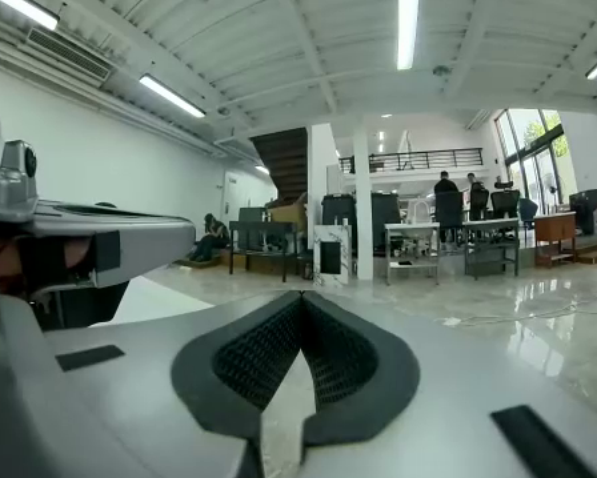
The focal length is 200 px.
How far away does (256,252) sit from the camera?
11.069ft

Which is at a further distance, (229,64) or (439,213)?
(439,213)

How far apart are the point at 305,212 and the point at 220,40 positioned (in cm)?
304.7

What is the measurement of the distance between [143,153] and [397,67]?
4.45 m

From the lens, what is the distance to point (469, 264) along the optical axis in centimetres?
251.2

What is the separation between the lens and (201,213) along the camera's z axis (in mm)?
4614

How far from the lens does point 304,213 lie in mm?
3666

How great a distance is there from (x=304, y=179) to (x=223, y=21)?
378.9 centimetres

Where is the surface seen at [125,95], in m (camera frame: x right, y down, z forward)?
(-3.133, -2.334, 2.283)

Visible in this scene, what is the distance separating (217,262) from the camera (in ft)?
12.43

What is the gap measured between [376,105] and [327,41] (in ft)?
4.86

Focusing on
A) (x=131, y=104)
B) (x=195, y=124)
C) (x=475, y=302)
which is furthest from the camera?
(x=195, y=124)

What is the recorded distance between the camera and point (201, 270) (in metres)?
3.36

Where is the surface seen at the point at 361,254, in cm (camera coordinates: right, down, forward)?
(92.7, 25.3, 291.7)

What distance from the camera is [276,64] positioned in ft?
6.64

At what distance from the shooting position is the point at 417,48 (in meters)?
1.51

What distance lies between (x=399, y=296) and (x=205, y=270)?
2.96 metres

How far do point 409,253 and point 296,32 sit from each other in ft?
11.21

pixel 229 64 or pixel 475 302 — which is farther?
pixel 229 64

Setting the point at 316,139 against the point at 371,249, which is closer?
the point at 371,249

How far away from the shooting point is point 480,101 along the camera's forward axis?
6.676ft

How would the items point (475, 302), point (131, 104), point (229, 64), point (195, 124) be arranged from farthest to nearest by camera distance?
point (195, 124) → point (131, 104) → point (229, 64) → point (475, 302)

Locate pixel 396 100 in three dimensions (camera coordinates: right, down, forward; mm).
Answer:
(1664, -2239, 2592)
